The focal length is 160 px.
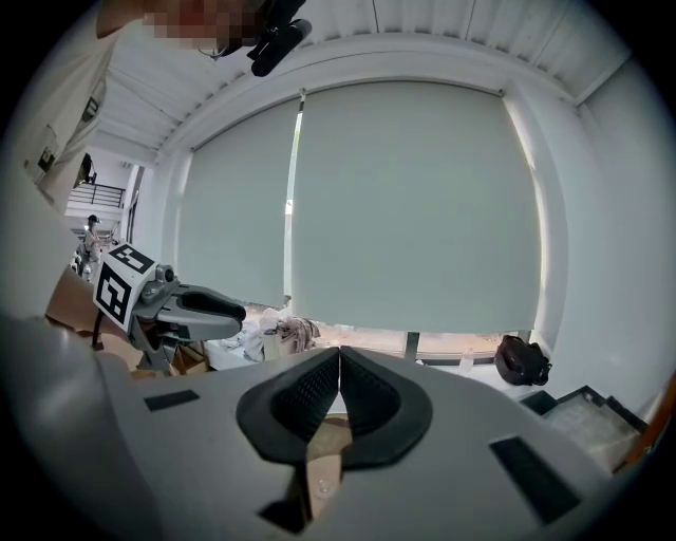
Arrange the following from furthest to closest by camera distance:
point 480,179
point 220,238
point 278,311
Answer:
point 220,238 → point 278,311 → point 480,179

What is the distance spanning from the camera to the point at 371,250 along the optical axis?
0.919 meters

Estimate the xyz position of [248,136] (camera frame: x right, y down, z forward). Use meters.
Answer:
(-0.895, -1.240, 1.179)

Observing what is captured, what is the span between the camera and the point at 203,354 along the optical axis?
1.078 metres

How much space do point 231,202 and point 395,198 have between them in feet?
4.408

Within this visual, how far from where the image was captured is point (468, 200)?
2.503 ft

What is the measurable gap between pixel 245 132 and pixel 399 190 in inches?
63.62

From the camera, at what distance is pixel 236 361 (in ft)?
3.145

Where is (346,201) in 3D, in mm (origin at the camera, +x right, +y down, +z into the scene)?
(37, -390, 948)

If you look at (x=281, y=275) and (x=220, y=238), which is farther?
(x=220, y=238)

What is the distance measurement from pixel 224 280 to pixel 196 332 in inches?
56.67

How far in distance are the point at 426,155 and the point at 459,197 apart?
0.329 metres

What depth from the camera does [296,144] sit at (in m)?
1.039

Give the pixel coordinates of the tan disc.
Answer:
(316, 465)

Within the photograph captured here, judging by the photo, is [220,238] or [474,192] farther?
[220,238]

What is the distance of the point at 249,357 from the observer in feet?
3.052

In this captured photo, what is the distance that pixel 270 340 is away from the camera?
2.854 ft

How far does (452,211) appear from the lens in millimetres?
792
